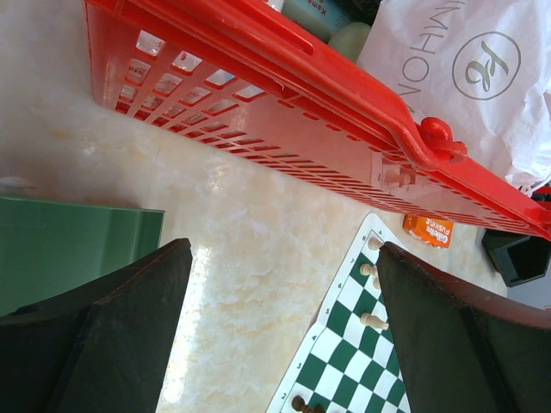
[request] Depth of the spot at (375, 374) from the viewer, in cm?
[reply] 48.2 centimeters.
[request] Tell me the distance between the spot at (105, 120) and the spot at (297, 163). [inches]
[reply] 6.5 inches.
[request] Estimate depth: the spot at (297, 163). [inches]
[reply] 11.6 inches.
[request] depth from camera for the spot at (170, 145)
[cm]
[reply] 31.2 centimeters.
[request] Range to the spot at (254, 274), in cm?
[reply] 36.6 centimeters.
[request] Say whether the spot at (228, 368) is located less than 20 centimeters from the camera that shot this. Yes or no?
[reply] No.
